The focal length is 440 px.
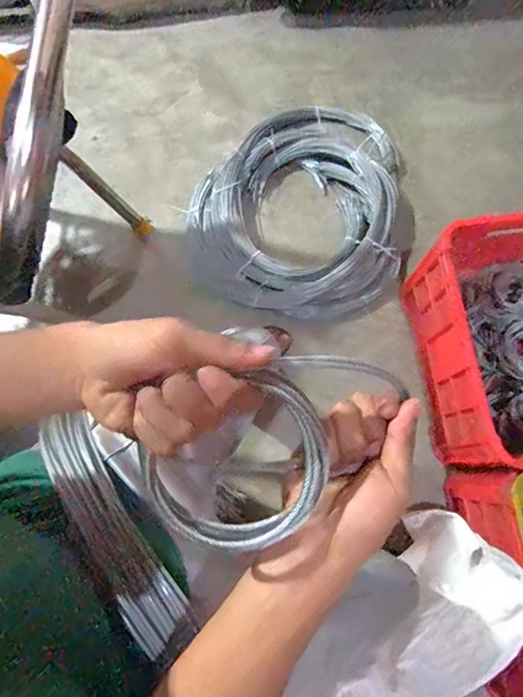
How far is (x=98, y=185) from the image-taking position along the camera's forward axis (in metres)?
1.25

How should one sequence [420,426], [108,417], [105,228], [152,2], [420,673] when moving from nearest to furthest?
[108,417], [420,673], [420,426], [105,228], [152,2]

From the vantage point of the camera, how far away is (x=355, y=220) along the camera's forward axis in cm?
129.3

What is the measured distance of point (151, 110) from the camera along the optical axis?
1.46m

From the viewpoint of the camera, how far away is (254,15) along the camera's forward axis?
4.784 ft

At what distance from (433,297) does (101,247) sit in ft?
3.10

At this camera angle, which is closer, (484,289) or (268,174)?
(484,289)

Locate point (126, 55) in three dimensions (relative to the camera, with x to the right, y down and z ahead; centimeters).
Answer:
(-44.3, -96.5, 145.9)

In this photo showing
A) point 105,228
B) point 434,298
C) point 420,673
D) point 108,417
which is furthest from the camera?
point 105,228

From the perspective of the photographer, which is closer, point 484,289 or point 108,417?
point 108,417

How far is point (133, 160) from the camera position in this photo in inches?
57.16

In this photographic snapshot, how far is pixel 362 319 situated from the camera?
1.24 m

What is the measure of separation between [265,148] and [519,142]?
0.98 meters

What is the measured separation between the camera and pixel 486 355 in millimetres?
1195

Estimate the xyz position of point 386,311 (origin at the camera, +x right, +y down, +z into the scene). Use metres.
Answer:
(0.344, -0.102, 1.222)

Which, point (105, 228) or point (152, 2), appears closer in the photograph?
point (105, 228)

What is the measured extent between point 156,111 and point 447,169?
1093 mm

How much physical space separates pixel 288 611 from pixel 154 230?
3.934ft

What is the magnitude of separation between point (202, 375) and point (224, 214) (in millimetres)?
1085

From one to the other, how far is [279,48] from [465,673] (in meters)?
1.78

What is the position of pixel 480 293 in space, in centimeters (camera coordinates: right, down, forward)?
(59.5, -15.0, 120.5)

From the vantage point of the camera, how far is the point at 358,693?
79.5 cm

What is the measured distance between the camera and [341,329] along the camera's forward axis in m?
1.23
